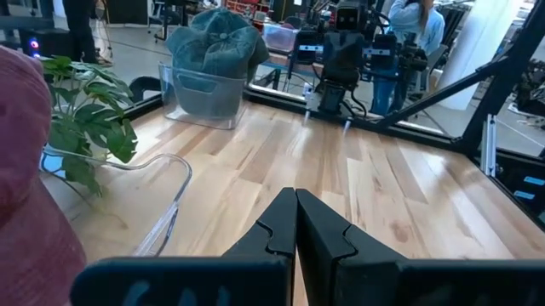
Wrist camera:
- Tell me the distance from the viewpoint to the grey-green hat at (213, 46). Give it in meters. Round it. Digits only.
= 0.60
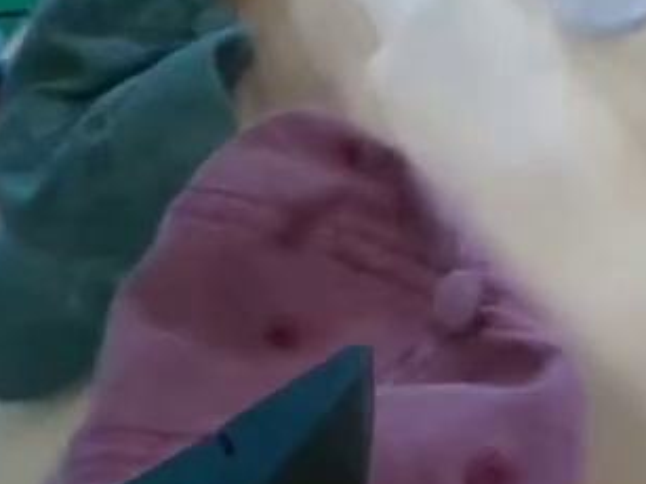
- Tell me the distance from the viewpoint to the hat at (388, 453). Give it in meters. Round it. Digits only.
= 0.15
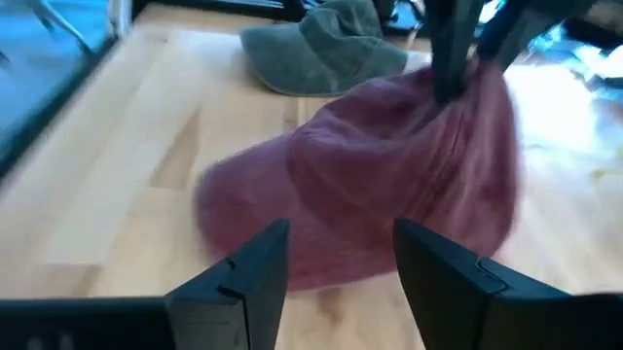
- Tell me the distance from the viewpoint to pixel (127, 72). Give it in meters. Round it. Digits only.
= 0.37
